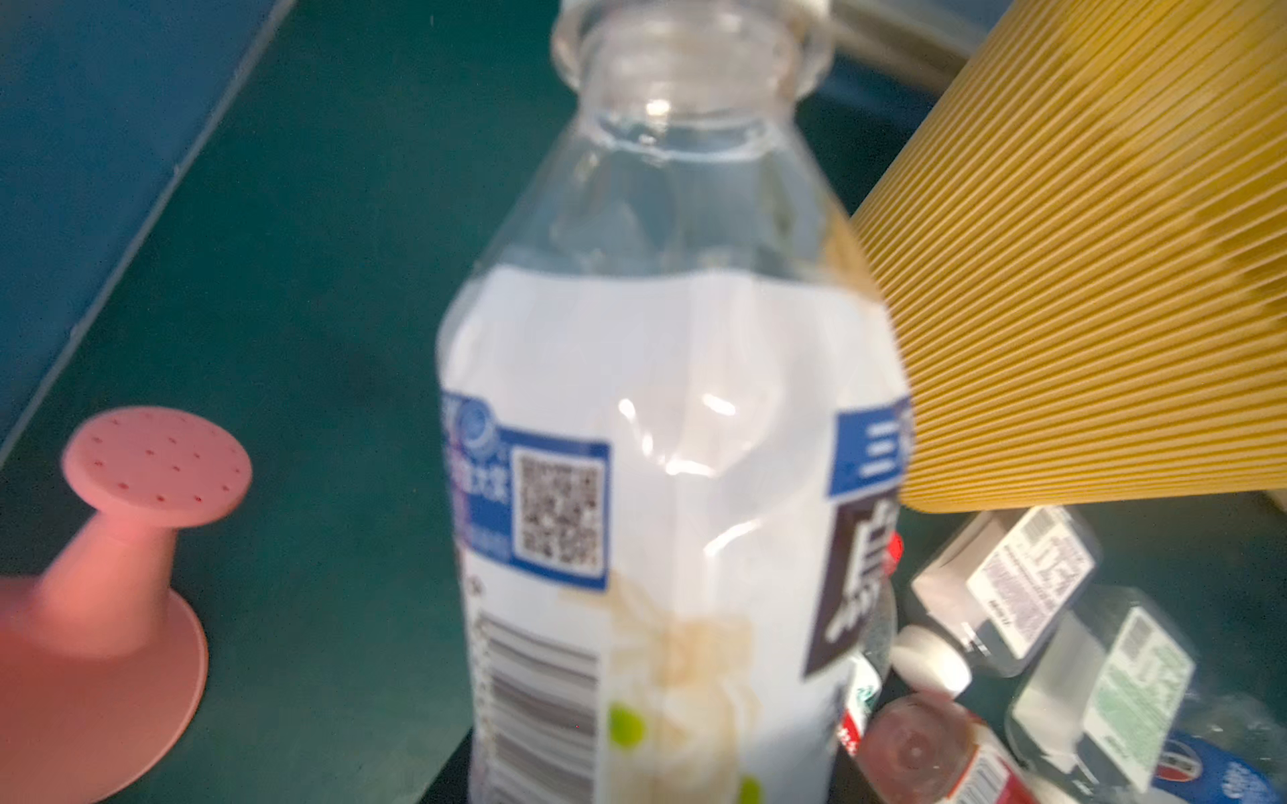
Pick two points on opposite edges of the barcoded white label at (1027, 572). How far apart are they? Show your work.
True size ≈ 5.5 cm
Endpoints: (996, 546), (1064, 604)
Size in pixels = √((1064 − 996)² + (604 − 546)²) = 89 px
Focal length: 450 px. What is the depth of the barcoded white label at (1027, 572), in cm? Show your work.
Depth = focal length × true size ÷ size in pixels = 450 × 5.5 ÷ 89 = 27.8 cm
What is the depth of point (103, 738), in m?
0.184
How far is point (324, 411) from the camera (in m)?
0.253
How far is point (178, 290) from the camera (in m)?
0.251
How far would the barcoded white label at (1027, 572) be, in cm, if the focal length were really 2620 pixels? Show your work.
Depth = focal length × true size ÷ size in pixels = 2620 × 5.5 ÷ 89 = 161.9 cm
